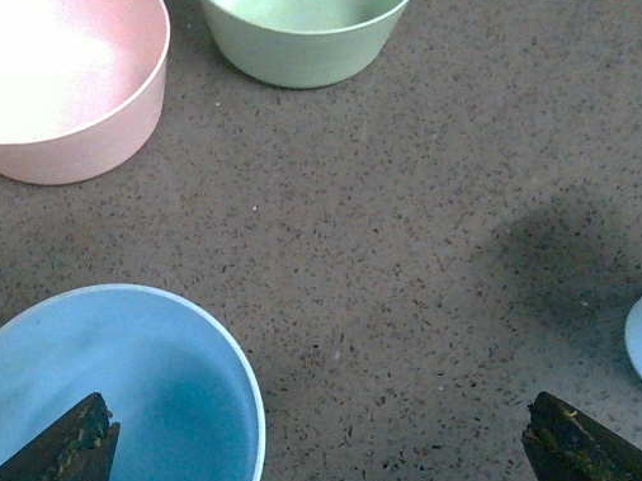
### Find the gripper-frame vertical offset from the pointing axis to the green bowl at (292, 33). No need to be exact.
Up 6 cm

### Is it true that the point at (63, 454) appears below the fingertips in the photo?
Yes

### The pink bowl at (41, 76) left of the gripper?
Yes

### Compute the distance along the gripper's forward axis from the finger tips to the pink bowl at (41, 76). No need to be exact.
21 cm

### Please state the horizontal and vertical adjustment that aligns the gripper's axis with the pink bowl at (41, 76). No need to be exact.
Left 13 cm / up 4 cm

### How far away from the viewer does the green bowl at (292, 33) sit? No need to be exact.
22 cm

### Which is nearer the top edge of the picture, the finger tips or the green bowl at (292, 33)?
The green bowl at (292, 33)

